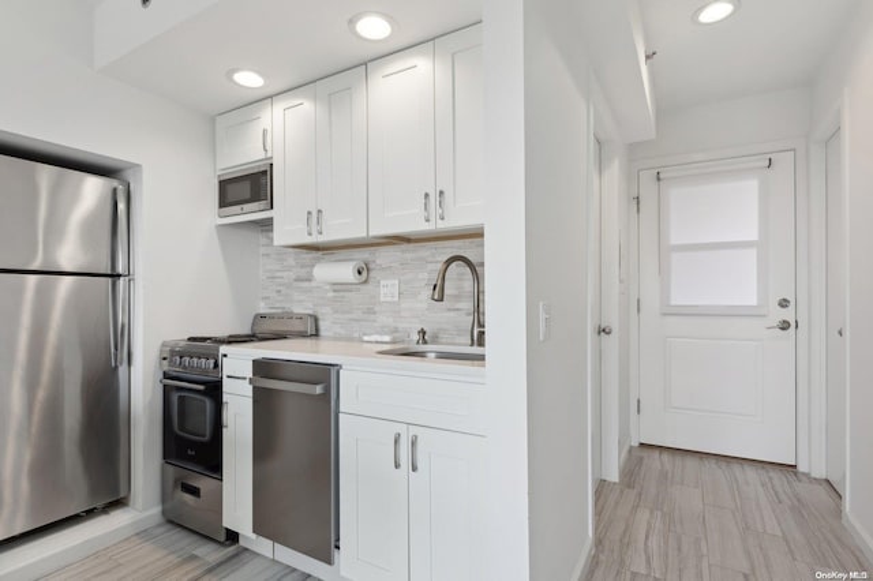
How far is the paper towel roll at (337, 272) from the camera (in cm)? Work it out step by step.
Edge pixels: (311, 272), (368, 272)
Actual size: about 31.5 cm
Size in pixels = 368 - 311 = 57 px
Focal length: about 440 px
Distance = focal length * actual size / size in pixels = 440 * 31.5 / 57 = 243.2 cm
